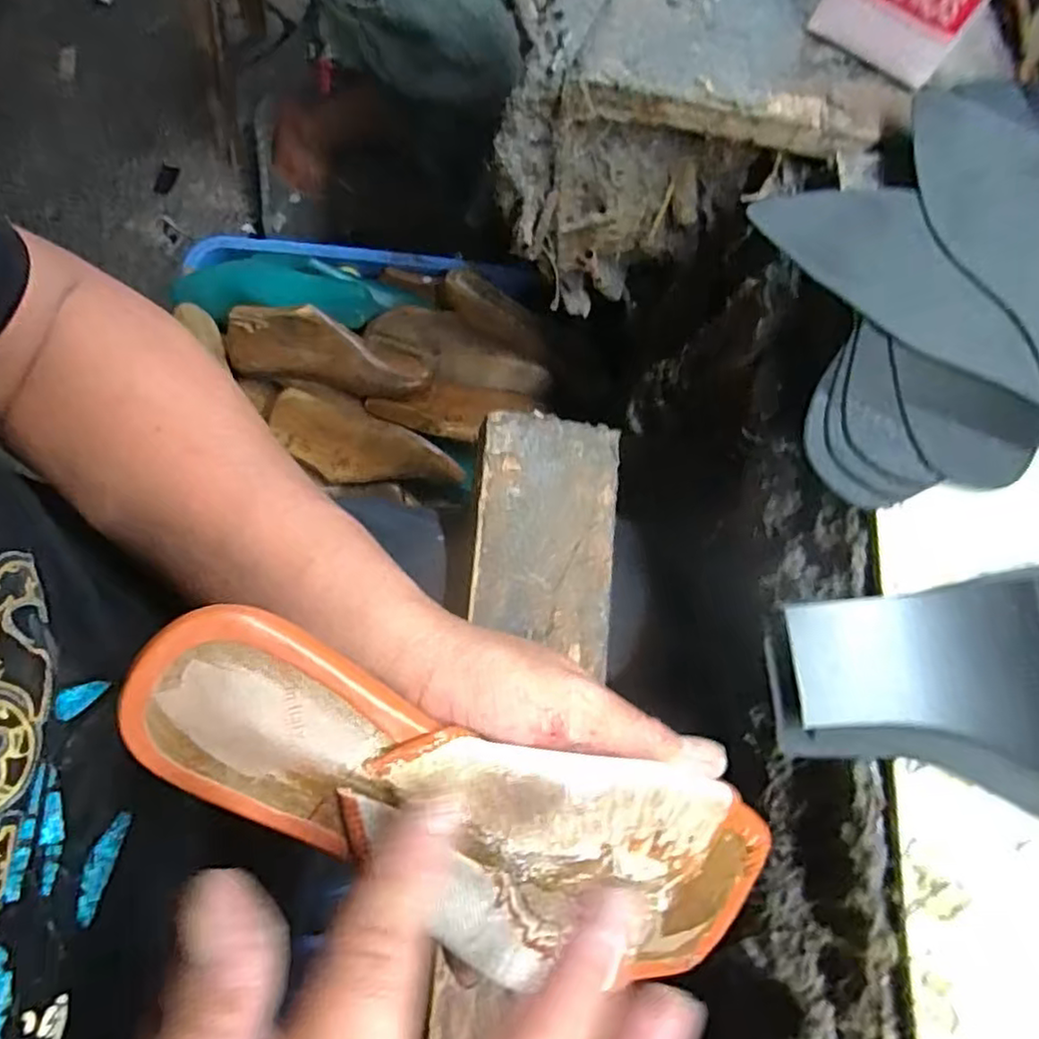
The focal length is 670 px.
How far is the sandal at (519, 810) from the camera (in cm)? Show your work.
Endpoints: (118, 696), (732, 924)
True size ≈ 22.1 cm
Size in pixels = √((732 - 118)² + (924 - 696)²) = 655 px
Depth = focal length · true size / size in pixels = 670 · 22.1 / 655 = 22.6 cm
